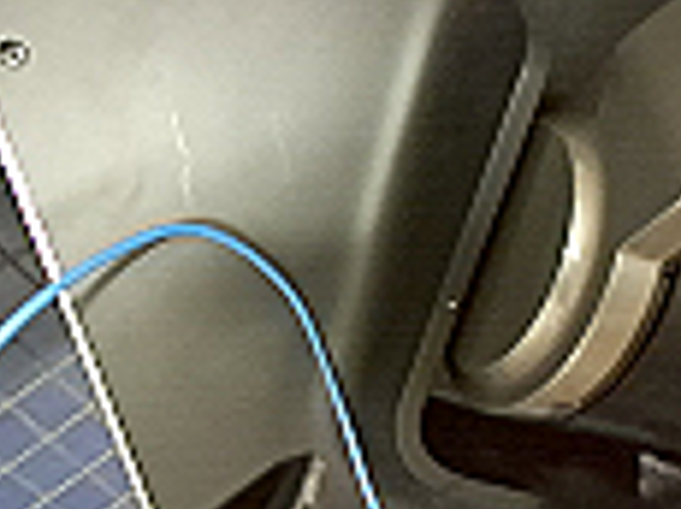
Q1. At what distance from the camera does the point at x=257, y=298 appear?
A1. 225 millimetres

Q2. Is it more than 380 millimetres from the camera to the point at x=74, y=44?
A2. no

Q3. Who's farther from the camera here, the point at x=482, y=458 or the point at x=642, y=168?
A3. the point at x=482, y=458

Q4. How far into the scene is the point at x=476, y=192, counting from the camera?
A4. 196 millimetres

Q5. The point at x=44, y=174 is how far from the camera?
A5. 207 millimetres

